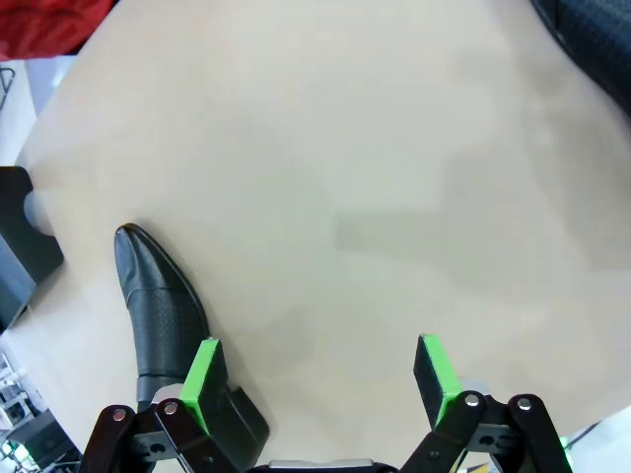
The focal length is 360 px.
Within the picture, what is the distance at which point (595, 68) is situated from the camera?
158 mm

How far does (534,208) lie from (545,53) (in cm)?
11.0

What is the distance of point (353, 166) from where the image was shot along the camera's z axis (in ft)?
0.822

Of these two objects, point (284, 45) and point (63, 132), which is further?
point (63, 132)

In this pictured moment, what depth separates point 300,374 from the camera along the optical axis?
0.317m

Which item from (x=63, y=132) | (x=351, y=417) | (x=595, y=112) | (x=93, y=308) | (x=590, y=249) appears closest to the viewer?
(x=595, y=112)

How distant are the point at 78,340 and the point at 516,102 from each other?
60.3 centimetres

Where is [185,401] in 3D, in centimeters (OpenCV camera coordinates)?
(-3.9, 4.7, 9.4)

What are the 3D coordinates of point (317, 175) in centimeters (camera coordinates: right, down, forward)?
(0.1, -5.0, 26.1)

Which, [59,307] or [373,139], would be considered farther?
[59,307]

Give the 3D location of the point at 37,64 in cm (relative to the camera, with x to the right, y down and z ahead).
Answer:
(-178.8, -115.2, 157.8)

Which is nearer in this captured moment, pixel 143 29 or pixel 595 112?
pixel 595 112

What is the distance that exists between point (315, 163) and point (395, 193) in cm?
6.3

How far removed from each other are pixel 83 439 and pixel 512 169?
0.883 metres

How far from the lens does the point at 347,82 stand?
0.771ft

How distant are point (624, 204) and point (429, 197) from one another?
0.153 metres

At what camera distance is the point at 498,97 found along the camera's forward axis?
0.669ft

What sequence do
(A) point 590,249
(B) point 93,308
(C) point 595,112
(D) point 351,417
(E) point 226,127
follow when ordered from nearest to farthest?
(C) point 595,112
(A) point 590,249
(E) point 226,127
(D) point 351,417
(B) point 93,308

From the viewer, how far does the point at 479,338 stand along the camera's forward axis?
0.252 meters

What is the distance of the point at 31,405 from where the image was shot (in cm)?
319.2

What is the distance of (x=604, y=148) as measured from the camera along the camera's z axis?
185 millimetres

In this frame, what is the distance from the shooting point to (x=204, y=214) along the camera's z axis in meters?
0.303

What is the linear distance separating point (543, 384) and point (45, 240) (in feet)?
1.925
